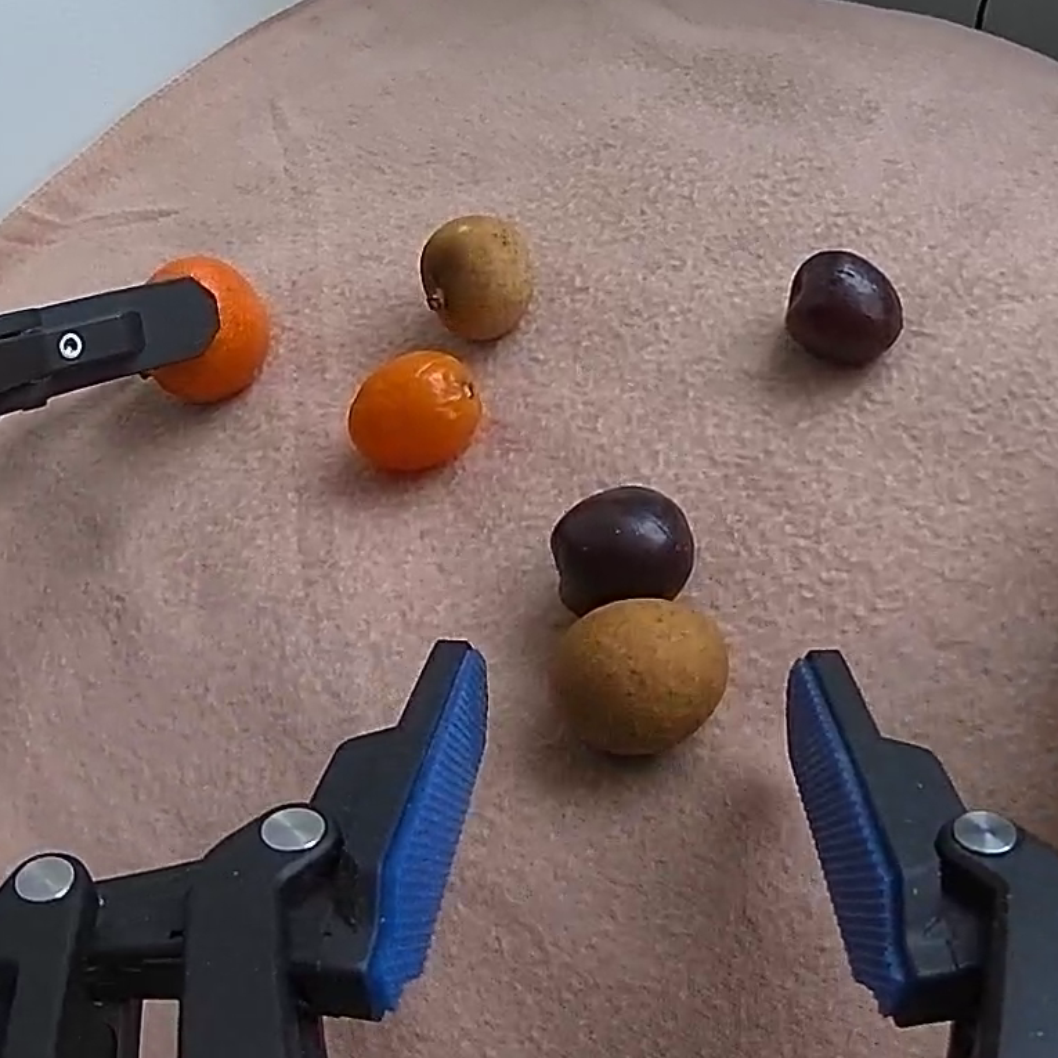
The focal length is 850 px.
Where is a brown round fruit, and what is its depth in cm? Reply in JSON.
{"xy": [645, 676], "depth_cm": 12.1}
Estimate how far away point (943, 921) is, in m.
0.066
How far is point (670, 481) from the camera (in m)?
0.167
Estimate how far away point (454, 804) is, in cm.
9.8
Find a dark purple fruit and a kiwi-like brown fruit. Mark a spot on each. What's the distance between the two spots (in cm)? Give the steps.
Dark purple fruit: pixel (624, 549), depth ≈ 13.9 cm
Kiwi-like brown fruit: pixel (479, 275), depth ≈ 18.5 cm
Gap in the image plane ≈ 6.4 cm
Depth gap = 18.5 − 13.9 = 4.6 cm
Straight-line distance = √(gap in the image plane² + depth gap²) = √(6.4² + 4.6²) = 7.9 cm
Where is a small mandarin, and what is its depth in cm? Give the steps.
Location: (416, 411)
Opposite edges: (353, 445), (478, 383)
Size in the image = √((478 − 353)² + (445 − 383)²) = 140 px
True size ≈ 3.0 cm
Distance from the camera = focal length × true size ÷ size in the image = 850 × 3.0 ÷ 140 = 18.2 cm
